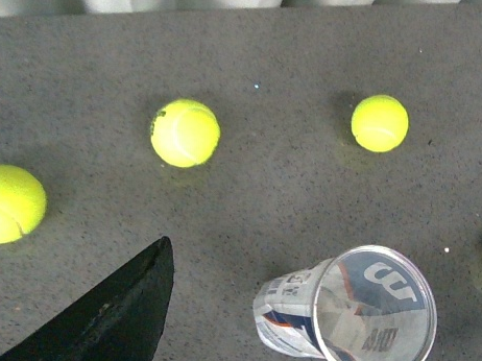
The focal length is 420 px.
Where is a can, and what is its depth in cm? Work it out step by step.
Pixel: (372, 339)
Endpoints: (328, 360), (373, 245)
Size in pixels = sqrt((373 - 328)^2 + (360 - 245)^2) = 123 px
Real size: about 6.5 cm
Distance = focal length * real size / size in pixels = 420 * 6.5 / 123 = 22.2 cm
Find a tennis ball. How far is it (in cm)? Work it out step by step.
Pixel: (6, 196)
Endpoints: (7, 165), (7, 242)
Size in pixels = 242 - 165 = 77 px
Real size: about 6.4 cm
Distance = focal length * real size / size in pixels = 420 * 6.4 / 77 = 34.9 cm
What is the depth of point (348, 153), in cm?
49.9
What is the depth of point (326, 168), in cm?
48.3
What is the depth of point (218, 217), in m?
0.427
